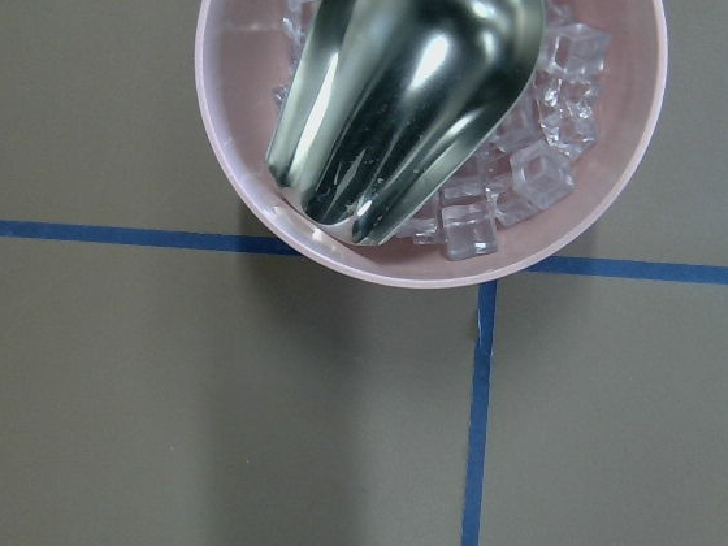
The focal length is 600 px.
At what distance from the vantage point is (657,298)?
13.47 inches

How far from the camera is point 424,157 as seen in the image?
0.914 feet

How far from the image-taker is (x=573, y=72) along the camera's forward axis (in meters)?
0.298

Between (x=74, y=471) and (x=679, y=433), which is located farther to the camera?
(x=74, y=471)

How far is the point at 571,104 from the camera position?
0.300 m

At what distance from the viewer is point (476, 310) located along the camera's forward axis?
34.9cm

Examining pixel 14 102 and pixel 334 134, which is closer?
pixel 334 134

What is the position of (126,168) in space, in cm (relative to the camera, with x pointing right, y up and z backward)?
(-14.4, 6.3, -36.5)

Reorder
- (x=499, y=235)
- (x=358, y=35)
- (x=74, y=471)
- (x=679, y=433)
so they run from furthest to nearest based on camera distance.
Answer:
1. (x=74, y=471)
2. (x=679, y=433)
3. (x=499, y=235)
4. (x=358, y=35)

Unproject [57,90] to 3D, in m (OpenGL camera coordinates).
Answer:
(-0.187, 0.112, -0.369)

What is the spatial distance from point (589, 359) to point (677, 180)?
11.4 cm

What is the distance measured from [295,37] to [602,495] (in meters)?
0.306

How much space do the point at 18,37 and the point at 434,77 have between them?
0.269 m

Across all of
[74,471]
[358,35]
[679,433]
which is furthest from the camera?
[74,471]

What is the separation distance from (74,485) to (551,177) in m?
0.328

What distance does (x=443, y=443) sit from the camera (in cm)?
34.8

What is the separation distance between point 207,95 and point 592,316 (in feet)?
0.781

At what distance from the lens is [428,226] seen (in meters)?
0.303

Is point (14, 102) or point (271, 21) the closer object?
point (271, 21)

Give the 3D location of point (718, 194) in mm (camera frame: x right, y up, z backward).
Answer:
(201, 45, -341)

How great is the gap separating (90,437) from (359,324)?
17.8 cm

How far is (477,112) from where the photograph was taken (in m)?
0.271

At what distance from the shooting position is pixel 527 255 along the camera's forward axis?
10.27 inches
